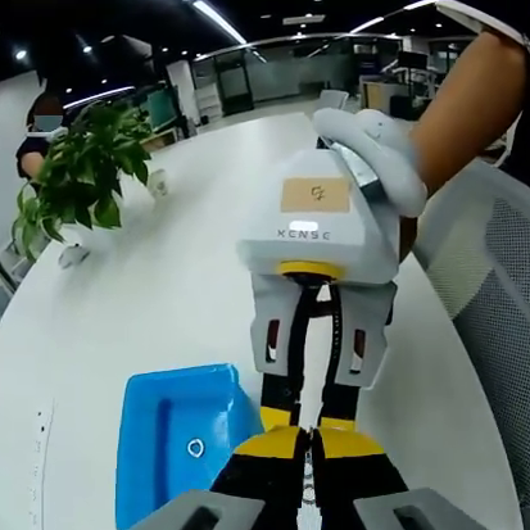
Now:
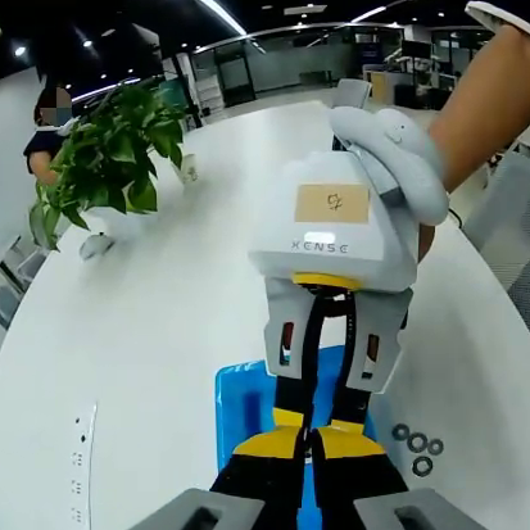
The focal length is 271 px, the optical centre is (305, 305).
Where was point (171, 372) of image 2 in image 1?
[112, 379]
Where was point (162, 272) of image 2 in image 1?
[120, 285]
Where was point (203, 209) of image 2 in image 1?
[166, 224]
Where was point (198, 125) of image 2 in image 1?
[187, 135]
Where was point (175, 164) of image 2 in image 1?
[141, 181]
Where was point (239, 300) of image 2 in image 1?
[174, 315]
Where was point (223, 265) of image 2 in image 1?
[169, 280]
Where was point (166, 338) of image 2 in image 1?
[113, 347]
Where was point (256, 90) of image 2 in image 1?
[254, 99]
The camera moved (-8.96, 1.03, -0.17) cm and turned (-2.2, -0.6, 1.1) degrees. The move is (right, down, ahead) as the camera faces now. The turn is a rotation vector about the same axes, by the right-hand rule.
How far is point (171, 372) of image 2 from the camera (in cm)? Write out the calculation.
Match in image 1: (112, 379)
Lens distortion: too large to triangulate
Depth: about 29.0 cm
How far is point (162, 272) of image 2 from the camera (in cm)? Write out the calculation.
Match in image 1: (120, 285)
Lens distortion: too large to triangulate
Depth: about 41.2 cm
